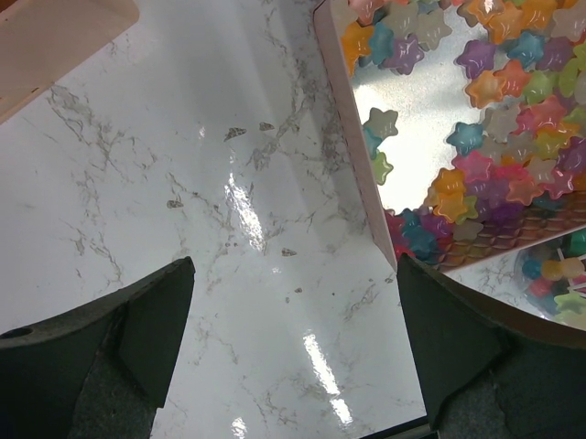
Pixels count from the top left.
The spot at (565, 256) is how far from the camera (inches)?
About 10 in
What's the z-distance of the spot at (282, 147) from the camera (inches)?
About 9 in
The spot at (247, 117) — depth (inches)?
About 9 in
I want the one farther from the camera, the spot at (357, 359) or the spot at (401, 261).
The spot at (357, 359)
